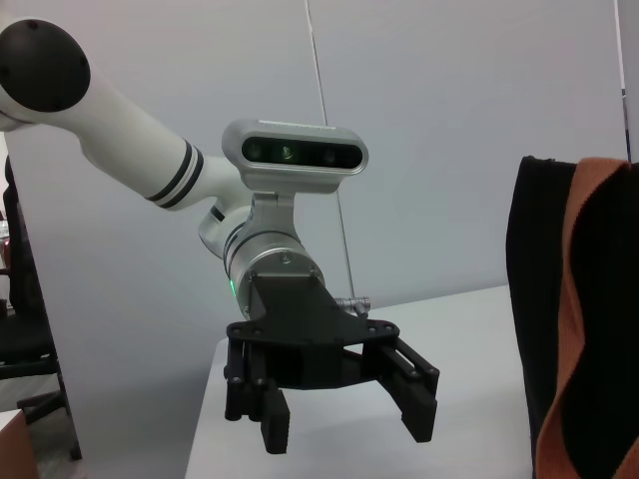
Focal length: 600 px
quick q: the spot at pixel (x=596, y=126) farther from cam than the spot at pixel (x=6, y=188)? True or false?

false

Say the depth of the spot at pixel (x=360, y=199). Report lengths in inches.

32.1 in

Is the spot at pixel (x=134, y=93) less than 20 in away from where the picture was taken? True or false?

false

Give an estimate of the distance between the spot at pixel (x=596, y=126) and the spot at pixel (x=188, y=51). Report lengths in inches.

21.8 in

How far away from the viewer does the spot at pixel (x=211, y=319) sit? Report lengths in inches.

32.2 in

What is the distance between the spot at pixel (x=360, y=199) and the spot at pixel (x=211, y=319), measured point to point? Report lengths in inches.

10.2 in

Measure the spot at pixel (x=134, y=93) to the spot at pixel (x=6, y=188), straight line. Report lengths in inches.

68.8 in

